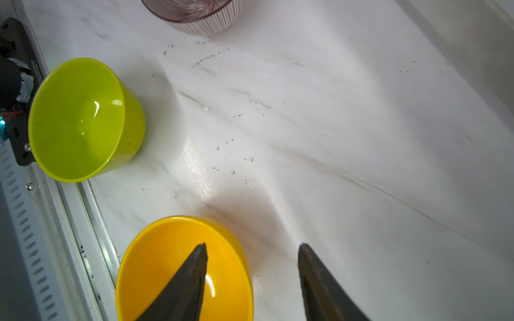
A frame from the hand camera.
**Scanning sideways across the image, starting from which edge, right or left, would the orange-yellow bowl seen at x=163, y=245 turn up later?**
right

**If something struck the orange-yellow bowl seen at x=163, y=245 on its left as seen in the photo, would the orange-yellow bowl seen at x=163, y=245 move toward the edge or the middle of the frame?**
the middle

